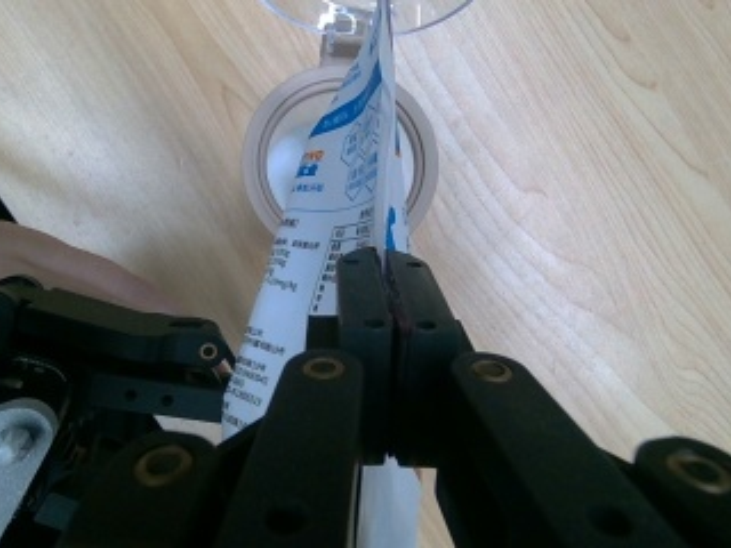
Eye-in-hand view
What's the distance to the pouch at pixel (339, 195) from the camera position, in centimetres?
15.7 cm
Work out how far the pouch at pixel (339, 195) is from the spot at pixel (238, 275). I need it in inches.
5.8 in
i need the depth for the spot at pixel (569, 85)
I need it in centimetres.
30.7 cm
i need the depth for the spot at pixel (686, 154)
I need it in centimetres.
31.9 cm
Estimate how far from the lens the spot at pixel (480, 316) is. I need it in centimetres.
30.5 cm
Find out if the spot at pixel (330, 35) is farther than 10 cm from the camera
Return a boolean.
True
